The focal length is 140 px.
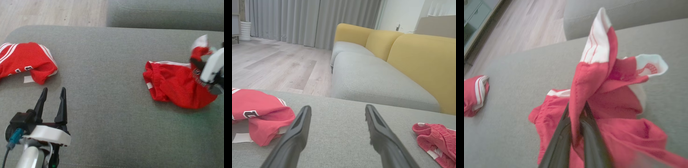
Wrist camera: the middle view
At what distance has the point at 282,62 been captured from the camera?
6.465ft

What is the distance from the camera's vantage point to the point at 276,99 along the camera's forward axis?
0.31 m

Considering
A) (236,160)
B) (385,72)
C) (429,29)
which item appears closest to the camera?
(236,160)

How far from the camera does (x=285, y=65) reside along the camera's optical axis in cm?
187.6

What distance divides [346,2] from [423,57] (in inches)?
117.24

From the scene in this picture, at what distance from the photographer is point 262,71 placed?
5.036 ft

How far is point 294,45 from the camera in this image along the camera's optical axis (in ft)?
11.12

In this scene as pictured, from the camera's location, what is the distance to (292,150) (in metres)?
0.07

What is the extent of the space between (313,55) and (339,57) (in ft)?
4.86

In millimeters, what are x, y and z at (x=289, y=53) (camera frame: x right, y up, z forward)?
(-988, 546, 2535)

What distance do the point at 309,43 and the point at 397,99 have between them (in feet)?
11.08

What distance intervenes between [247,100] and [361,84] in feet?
1.81

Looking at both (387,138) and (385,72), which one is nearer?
(387,138)

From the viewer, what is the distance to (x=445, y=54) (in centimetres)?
88.2

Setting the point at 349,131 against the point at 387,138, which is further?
the point at 349,131

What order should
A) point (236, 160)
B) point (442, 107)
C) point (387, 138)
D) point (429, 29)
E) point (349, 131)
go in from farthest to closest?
point (429, 29) → point (442, 107) → point (349, 131) → point (236, 160) → point (387, 138)

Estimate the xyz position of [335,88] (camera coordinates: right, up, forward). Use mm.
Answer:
(-49, -25, 837)

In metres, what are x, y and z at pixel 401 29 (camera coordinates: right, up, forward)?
(0.860, 0.821, 2.209)

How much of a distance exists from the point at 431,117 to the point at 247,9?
4.13m

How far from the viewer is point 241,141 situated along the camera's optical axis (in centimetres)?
23.6

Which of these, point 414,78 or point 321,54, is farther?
point 321,54

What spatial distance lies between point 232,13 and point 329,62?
1.75m

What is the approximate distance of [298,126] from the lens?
8.0 centimetres
